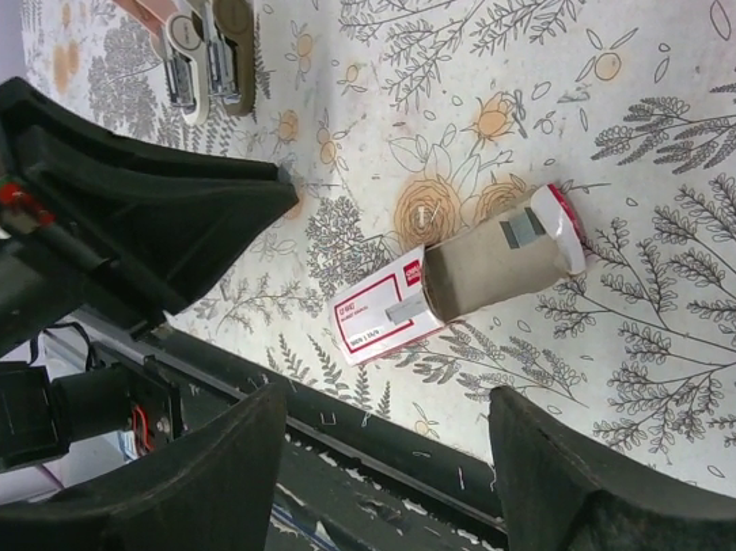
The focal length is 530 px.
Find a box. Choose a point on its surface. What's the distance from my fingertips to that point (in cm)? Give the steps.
Where the fingertips would meet: at (386, 398), depth ~ 14.9 cm
Box: at (515, 254), depth ~ 21.1 cm
Forward = object depth - fingertip depth = 21.1 - 14.9 = 6.2 cm
Right of the fingertips ~ 5.1 cm
Down from the fingertips ~ -4.9 cm
Distance = sqrt(forward**2 + right**2 + down**2) = sqrt(6.2**2 + 5.1**2 + (-4.9)**2) = 9.4 cm
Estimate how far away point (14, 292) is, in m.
0.210
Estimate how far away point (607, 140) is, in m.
0.190
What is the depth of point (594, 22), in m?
0.187
